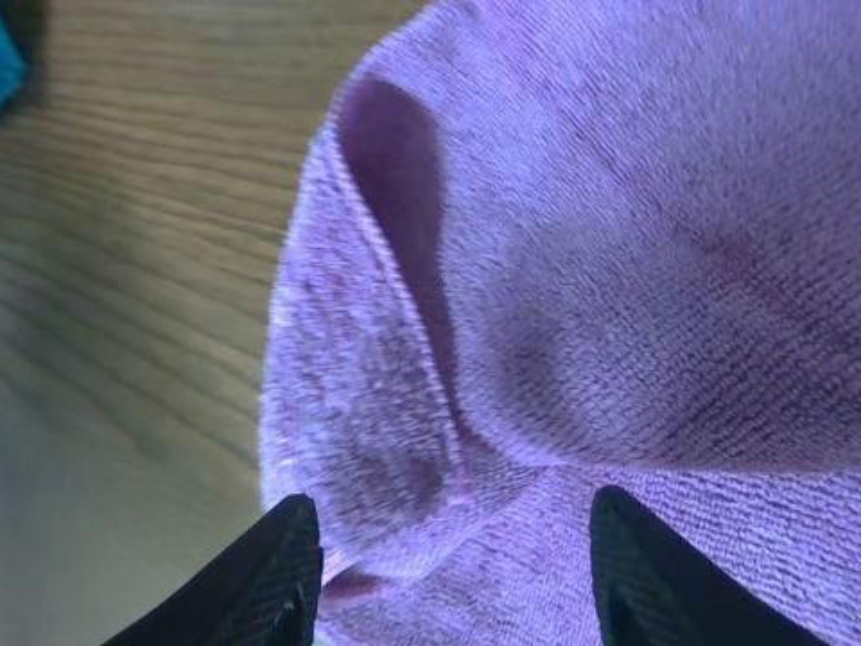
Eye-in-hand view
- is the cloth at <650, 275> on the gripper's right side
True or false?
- true
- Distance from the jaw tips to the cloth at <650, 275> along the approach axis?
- ~2.1 in
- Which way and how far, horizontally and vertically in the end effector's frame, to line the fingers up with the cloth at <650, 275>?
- 1.8 in to the right and 1.0 in up
